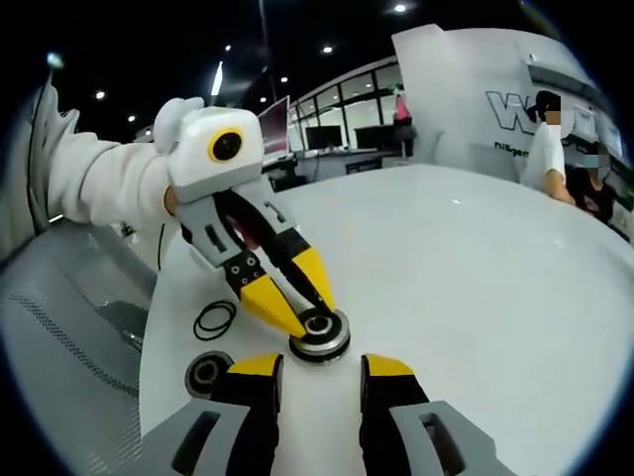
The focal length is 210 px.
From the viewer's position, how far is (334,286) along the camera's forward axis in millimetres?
205

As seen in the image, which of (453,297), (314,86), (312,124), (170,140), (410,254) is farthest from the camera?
(312,124)

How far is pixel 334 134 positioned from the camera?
2.493m

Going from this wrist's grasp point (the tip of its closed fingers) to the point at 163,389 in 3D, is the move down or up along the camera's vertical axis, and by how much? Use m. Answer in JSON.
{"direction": "down", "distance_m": 0.049}

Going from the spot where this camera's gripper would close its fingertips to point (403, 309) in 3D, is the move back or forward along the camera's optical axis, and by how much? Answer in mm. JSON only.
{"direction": "forward", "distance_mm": 36}

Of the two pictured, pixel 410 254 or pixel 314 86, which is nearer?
pixel 410 254

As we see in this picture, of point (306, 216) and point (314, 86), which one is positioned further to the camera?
point (314, 86)

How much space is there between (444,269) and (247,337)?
0.206m

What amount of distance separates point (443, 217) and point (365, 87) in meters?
3.756

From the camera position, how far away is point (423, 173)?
723 mm

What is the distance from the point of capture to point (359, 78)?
8.915 feet

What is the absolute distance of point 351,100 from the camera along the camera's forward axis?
311.6 centimetres

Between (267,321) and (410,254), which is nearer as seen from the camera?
(267,321)

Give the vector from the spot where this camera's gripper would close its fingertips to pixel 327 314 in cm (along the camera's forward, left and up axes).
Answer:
(1.7, -0.2, 1.8)

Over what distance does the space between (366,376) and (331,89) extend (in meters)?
4.579

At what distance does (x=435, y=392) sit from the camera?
0.093m

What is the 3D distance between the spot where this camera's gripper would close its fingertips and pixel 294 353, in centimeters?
2.3

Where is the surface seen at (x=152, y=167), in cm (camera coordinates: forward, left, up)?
(14.1, 16.0, 8.1)

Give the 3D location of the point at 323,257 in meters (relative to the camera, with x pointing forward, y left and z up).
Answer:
(0.258, -0.005, -0.006)

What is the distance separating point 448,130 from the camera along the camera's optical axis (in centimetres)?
165.8

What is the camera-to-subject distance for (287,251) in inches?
5.74

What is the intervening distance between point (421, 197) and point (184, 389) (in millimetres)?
519

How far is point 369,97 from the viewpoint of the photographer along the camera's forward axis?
2.814 meters

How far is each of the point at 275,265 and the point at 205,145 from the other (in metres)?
0.105

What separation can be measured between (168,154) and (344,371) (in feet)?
0.636

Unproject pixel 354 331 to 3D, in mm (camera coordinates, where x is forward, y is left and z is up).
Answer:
(152, -27, -61)

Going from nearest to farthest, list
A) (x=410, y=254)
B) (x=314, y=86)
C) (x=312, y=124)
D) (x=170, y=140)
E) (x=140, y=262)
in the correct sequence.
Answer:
(x=170, y=140) → (x=410, y=254) → (x=140, y=262) → (x=314, y=86) → (x=312, y=124)
